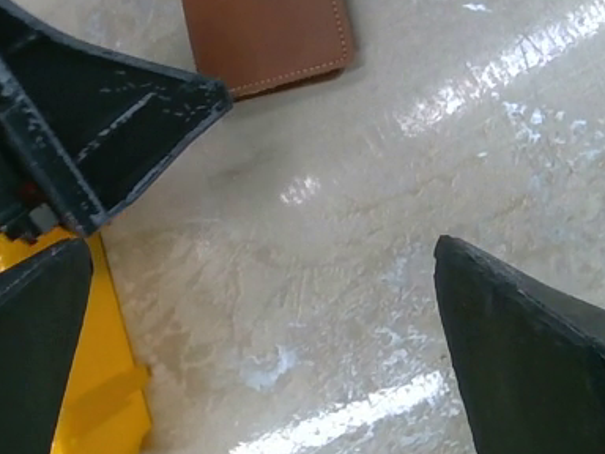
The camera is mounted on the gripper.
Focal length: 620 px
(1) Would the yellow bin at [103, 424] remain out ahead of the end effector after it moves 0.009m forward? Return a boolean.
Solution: True
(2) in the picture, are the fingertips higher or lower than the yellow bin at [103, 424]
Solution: In the picture, the fingertips appear higher than the yellow bin at [103, 424].
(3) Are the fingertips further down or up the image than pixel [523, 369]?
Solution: In the image, the fingertips appear further up.
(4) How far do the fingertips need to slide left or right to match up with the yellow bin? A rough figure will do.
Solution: Roughly 0.08m to the left.
